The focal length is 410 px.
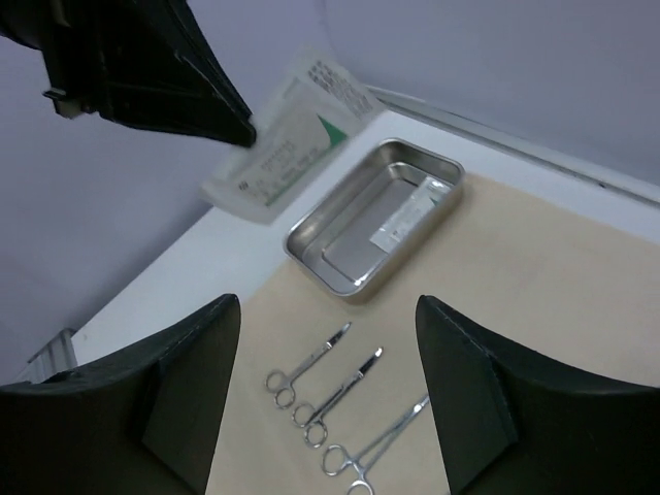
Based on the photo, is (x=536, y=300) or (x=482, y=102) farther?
(x=482, y=102)

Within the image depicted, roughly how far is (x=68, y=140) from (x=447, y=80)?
0.587 m

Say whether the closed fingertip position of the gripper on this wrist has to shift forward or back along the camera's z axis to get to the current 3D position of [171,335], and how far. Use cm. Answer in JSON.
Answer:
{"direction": "back", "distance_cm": 4.7}

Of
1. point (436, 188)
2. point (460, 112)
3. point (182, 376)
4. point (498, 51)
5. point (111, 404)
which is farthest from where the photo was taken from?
point (460, 112)

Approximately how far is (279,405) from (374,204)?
0.303m

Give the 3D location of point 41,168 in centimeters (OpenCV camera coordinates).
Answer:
(-43.7, -11.8, 61.3)

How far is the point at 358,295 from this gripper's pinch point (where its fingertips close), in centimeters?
35.0

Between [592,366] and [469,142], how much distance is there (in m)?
0.345

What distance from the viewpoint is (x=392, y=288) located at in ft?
1.678

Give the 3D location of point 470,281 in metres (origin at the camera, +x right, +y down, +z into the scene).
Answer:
(0.167, 0.041, 0.474)

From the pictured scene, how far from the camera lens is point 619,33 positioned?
36.7 cm

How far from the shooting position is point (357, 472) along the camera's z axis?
0.409m

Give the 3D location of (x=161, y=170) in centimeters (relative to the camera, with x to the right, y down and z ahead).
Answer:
(-29.8, -13.5, 72.4)

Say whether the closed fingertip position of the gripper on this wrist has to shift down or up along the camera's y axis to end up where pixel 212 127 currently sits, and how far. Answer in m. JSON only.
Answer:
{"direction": "up", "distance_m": 0.086}

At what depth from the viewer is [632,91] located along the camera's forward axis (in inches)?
15.65

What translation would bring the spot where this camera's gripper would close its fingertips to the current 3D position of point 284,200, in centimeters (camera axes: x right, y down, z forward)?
(-2.7, -5.0, 12.8)

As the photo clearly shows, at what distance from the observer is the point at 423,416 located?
0.414 meters

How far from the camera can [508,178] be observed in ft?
1.744

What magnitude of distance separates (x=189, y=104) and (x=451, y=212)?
39.5 centimetres

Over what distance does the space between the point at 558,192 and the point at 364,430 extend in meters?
0.362

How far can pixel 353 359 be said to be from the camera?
48.0 centimetres

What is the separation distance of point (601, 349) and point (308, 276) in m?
0.344

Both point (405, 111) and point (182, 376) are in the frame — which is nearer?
point (182, 376)

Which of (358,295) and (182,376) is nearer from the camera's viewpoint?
(182,376)

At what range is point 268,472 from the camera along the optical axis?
445mm

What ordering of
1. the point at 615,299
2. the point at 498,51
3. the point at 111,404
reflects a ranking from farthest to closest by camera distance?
the point at 498,51
the point at 615,299
the point at 111,404

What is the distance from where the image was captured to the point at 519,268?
0.458 metres
